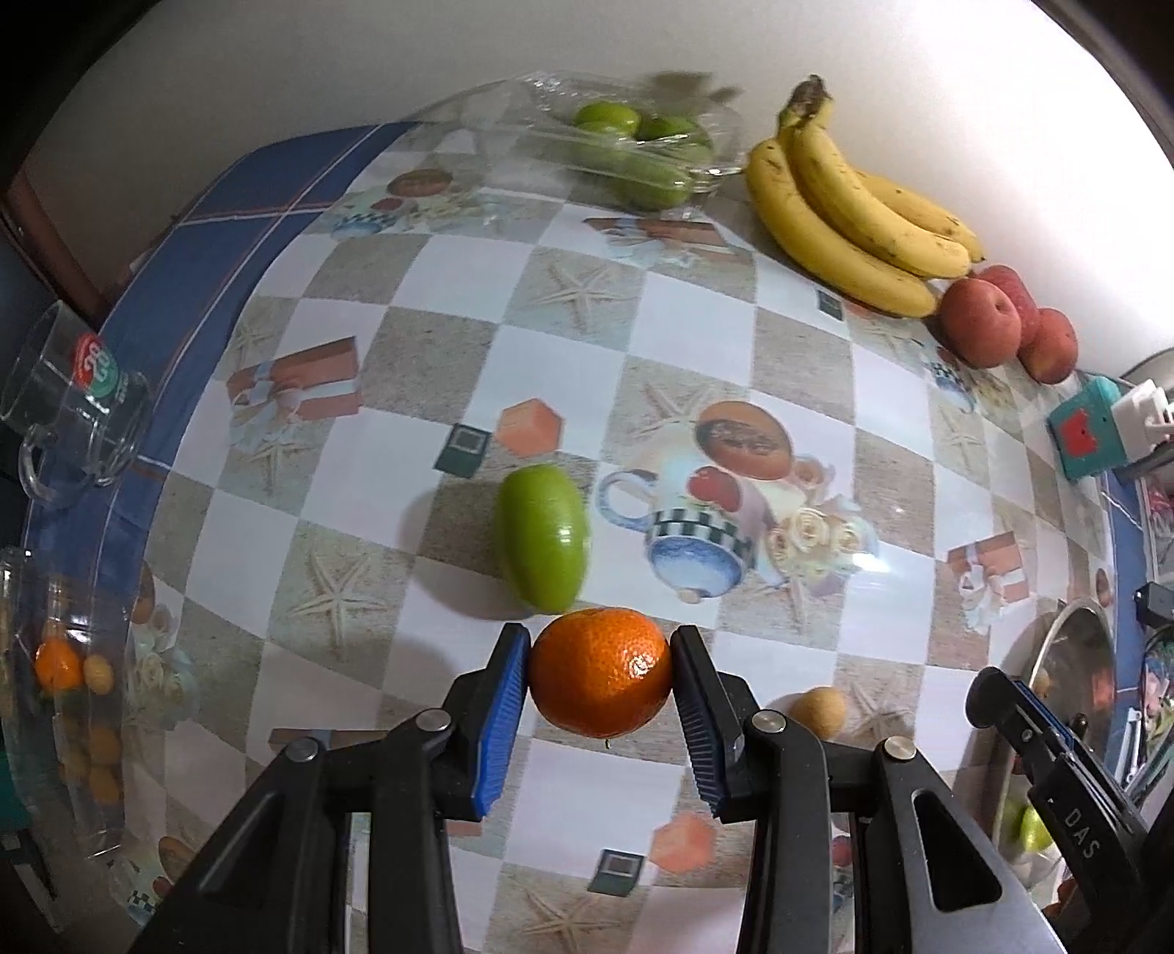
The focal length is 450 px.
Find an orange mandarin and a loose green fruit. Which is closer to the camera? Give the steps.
Orange mandarin: at (600, 672), depth ≈ 9.8 cm
Loose green fruit: at (541, 547), depth ≈ 15.5 cm
Depths: 9.8 < 15.5
Closer: orange mandarin
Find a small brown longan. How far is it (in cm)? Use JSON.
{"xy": [819, 710], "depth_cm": 15.9}
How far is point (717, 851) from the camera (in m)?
0.155
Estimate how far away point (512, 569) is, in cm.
15.8
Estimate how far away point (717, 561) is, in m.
0.191
